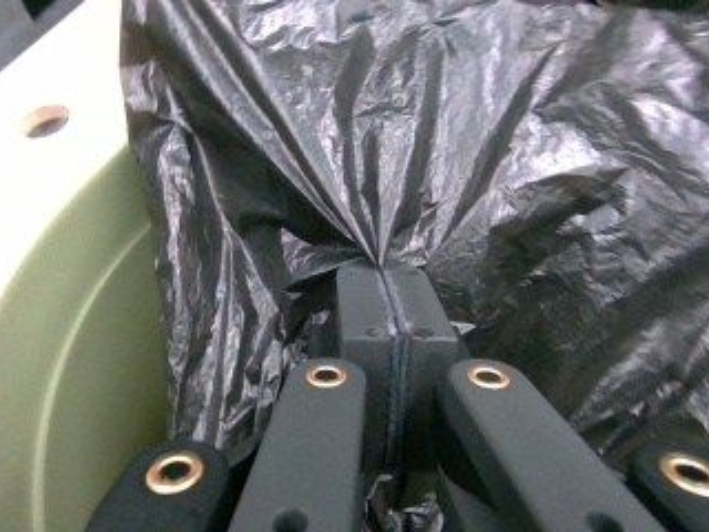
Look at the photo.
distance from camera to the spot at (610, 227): 0.125 metres.
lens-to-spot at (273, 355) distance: 0.112 metres.
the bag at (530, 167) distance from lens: 0.130 metres.
